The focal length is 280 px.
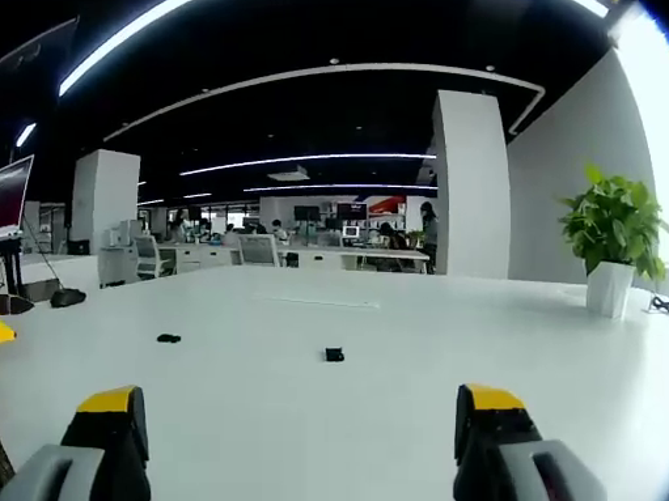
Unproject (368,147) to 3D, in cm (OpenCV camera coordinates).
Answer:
(61.5, -178.6, 452.9)

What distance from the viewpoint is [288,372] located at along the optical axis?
0.285 metres

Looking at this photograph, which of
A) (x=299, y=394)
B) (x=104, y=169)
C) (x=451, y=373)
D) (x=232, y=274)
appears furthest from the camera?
(x=104, y=169)

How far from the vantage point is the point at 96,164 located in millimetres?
3308

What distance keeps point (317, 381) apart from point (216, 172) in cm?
541.3

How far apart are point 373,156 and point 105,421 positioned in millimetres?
4933

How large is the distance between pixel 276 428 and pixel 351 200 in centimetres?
503.4

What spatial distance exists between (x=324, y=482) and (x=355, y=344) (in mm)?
265

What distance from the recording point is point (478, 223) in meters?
2.706

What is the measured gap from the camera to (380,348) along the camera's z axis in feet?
1.225

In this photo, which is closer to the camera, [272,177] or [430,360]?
[430,360]

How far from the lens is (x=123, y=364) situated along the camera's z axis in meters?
0.230

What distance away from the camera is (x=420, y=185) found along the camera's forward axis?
496.6cm

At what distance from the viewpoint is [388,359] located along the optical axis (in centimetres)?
33.7

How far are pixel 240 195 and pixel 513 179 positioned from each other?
467.1cm

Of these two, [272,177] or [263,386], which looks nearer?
[263,386]

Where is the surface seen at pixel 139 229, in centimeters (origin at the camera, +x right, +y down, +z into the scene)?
(-295.7, -38.4, 346.6)

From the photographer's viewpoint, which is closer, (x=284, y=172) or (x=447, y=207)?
(x=447, y=207)

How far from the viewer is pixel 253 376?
0.265 metres

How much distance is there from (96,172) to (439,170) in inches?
209.55

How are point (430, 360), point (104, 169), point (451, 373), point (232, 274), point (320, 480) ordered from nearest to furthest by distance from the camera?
1. point (320, 480)
2. point (451, 373)
3. point (430, 360)
4. point (232, 274)
5. point (104, 169)

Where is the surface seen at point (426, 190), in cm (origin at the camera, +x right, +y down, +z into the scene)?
(174.1, -114.7, 495.3)

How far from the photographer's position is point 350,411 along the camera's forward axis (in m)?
0.213
